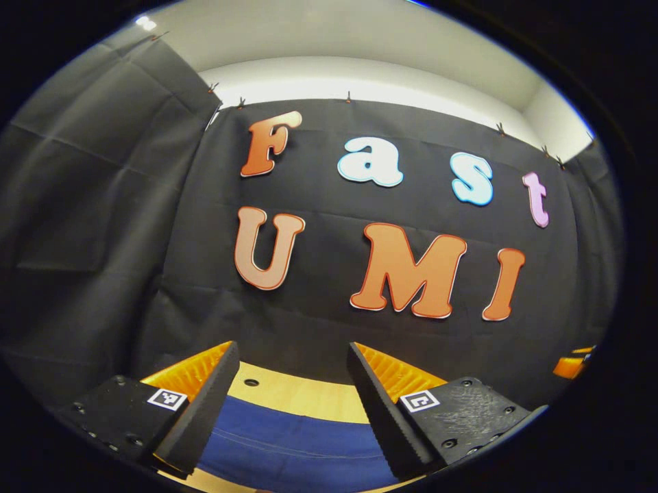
**How far away from the viewer does pixel column 174, row 305 sit?
A) 76.0cm
B) 41.2cm**
A

**How far away from the viewer does pixel column 475, row 297 sit?
A) 127.1cm
B) 15.7cm
C) 31.5cm
D) 63.3cm**
D

**How far away from the viewer does pixel column 212, row 290 sit?
A) 79.2cm
B) 150.2cm
C) 41.8cm**
A

**How far away from the viewer does pixel column 449, row 256 sit?
A) 193.2cm
B) 113.1cm
C) 66.2cm
D) 330.0cm**
C

